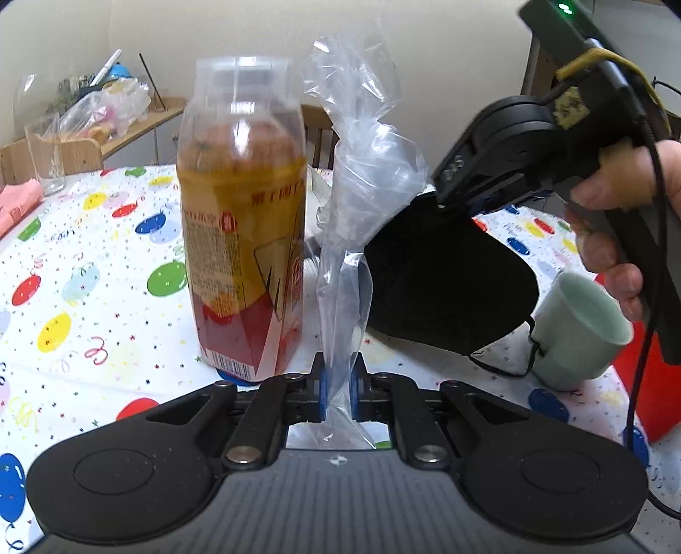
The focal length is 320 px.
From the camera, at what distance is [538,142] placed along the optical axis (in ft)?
0.340

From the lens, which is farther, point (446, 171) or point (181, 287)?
point (181, 287)

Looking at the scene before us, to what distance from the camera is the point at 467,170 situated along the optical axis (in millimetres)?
132

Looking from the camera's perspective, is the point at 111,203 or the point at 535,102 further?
the point at 111,203

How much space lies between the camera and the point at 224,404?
0.271 ft

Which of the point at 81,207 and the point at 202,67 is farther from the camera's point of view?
the point at 81,207

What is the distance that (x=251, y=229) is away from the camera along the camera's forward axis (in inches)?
5.17

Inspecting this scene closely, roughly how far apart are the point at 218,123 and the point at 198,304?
0.315 ft

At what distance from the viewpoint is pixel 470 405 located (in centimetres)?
7.9

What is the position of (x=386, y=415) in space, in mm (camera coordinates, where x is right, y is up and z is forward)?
(16, -42, 96)

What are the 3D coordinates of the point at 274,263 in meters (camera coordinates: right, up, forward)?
(-0.029, 0.009, 0.147)

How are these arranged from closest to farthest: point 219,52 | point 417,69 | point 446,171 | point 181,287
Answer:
point 446,171
point 181,287
point 219,52
point 417,69

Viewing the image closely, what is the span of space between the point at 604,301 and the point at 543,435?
0.246 metres

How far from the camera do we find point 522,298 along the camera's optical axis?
171mm

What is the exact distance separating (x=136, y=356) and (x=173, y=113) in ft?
3.037

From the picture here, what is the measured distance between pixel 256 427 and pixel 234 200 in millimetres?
89

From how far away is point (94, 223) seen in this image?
32.0 cm

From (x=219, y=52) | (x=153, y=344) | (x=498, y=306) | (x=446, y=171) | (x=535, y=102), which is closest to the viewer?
(x=535, y=102)

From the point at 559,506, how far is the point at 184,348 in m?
0.229

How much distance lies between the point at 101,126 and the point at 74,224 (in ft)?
1.220

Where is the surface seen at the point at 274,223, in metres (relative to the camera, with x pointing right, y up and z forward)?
(-0.027, 0.026, 0.136)

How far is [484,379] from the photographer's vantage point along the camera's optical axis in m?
0.218

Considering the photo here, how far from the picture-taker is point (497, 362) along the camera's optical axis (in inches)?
9.20
